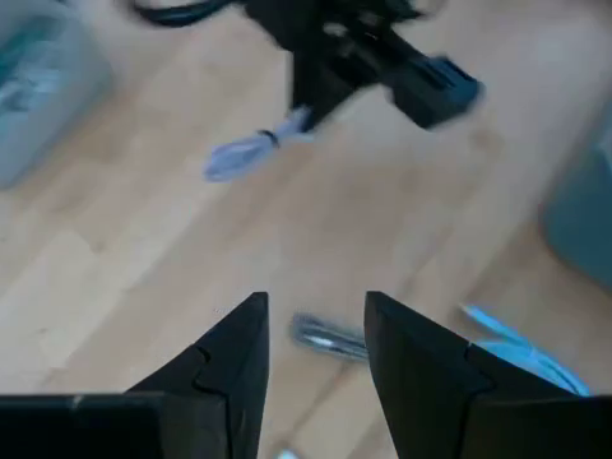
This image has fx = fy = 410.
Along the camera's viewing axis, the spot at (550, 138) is 39.2 cm out.
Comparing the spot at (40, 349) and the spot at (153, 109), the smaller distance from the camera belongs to the spot at (40, 349).
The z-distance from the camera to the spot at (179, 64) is 42.4 cm.
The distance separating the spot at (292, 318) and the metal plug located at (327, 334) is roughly 3.3 cm.
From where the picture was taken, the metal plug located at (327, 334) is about 34.6 cm away.
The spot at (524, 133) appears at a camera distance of 39.4 cm.
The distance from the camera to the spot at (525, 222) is 37.3 cm.
